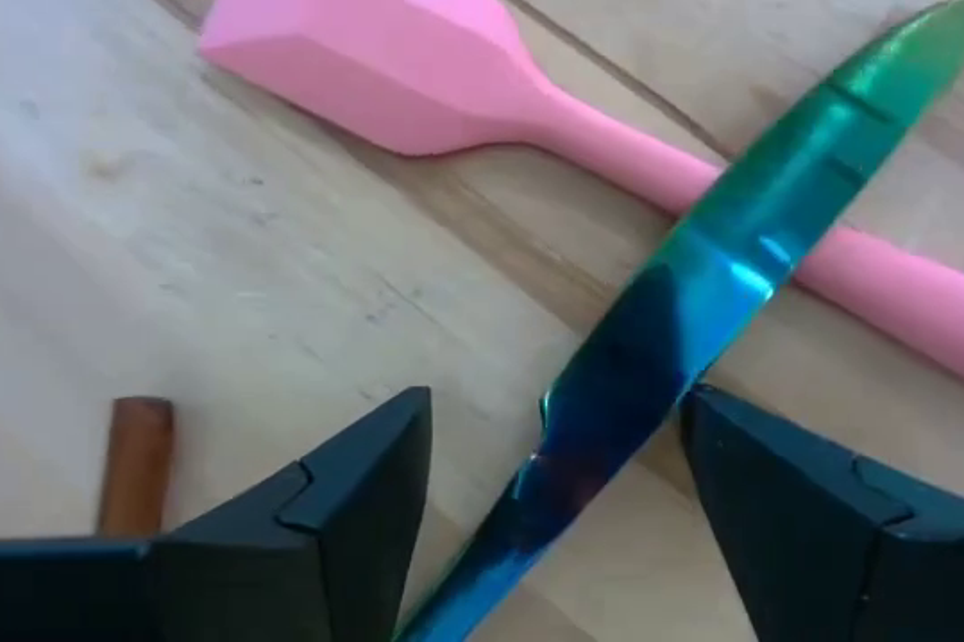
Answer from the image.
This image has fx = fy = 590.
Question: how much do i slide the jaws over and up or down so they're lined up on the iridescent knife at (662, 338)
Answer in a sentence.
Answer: The move is 1.1 cm to the right and 2.3 cm up.

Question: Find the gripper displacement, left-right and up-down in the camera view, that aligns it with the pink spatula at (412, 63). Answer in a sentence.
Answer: 2.7 cm to the left and 6.1 cm up should do it.

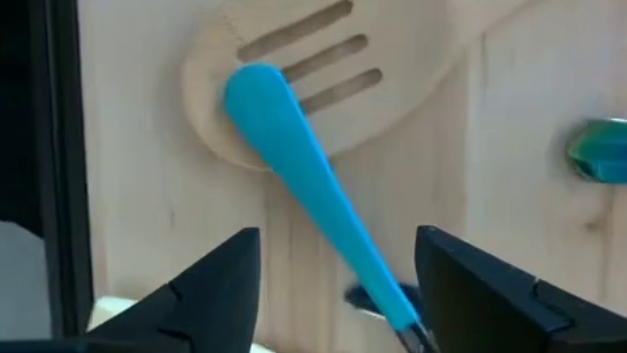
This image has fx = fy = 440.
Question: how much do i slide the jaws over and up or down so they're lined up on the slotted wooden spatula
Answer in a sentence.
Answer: The move is 0.5 cm to the left and 4.2 cm up.

